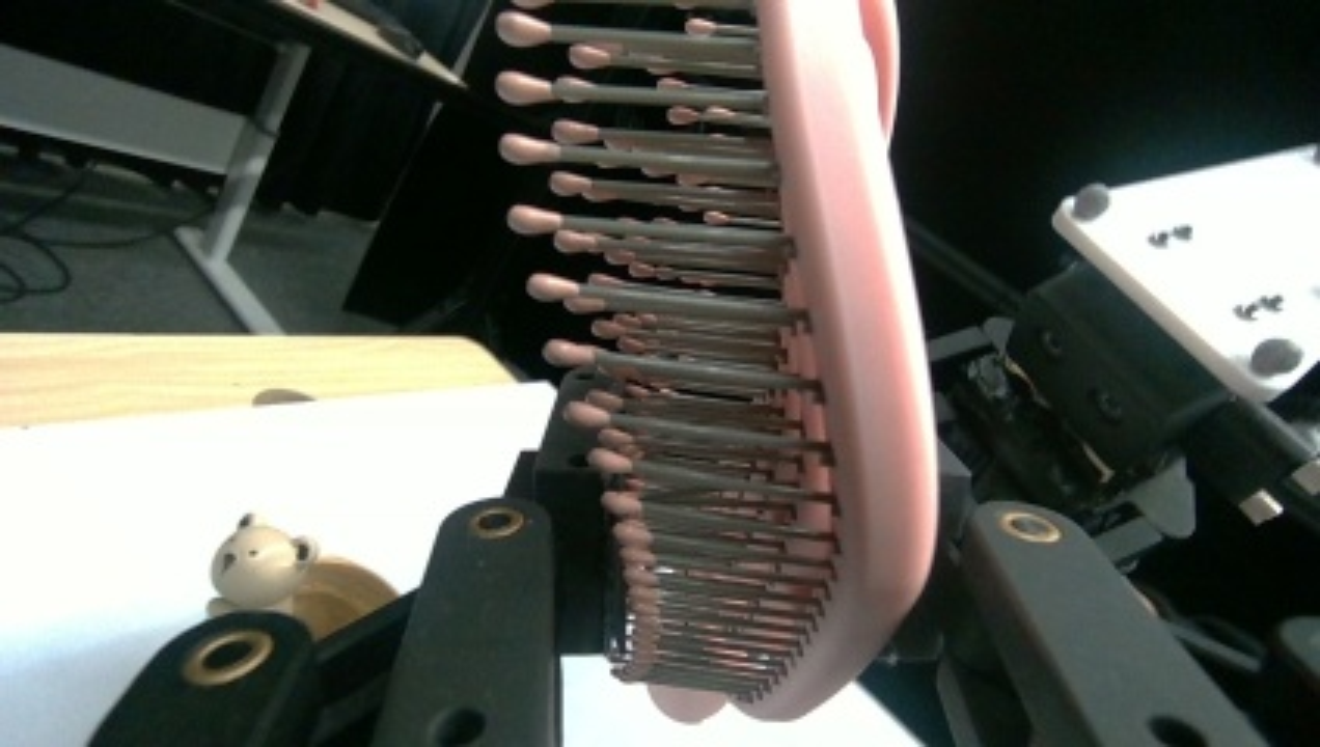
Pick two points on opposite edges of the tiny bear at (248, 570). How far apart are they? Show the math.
True size ≈ 2.5 cm
Edges: (217, 557), (293, 591)
Size in pixels = √((293 − 217)² + (591 − 557)²) = 83 px
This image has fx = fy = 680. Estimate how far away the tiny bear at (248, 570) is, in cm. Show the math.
Depth = focal length × true size ÷ size in pixels = 680 × 2.5 ÷ 83 = 20.5 cm
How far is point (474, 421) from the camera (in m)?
0.527
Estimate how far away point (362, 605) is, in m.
0.254
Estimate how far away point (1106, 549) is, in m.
0.153
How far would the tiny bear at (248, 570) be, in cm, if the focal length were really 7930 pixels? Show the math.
Depth = focal length × true size ÷ size in pixels = 7930 × 2.5 ÷ 83 = 238.9 cm
